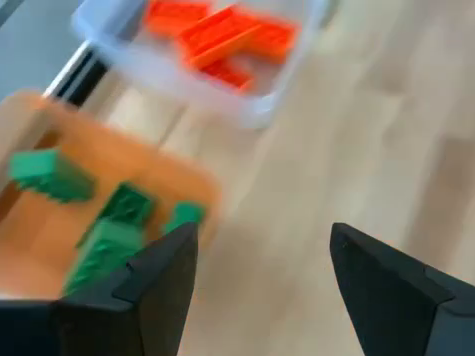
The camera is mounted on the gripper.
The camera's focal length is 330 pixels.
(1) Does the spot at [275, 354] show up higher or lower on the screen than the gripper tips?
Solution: In the photo, the spot at [275, 354] appears lower than the gripper tips.
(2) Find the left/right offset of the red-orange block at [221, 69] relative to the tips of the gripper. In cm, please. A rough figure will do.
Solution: Roughly 3 cm to the left.
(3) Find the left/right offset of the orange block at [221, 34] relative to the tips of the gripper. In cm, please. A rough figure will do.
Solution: Roughly 3 cm to the left.
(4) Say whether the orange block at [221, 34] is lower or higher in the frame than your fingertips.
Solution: The orange block at [221, 34] is higher in the frame.
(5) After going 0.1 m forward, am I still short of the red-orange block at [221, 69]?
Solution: Yes.
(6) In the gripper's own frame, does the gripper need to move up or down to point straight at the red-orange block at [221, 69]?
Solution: It's up.
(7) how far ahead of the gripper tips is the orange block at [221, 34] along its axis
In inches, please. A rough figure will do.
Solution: Approximately 8 in.
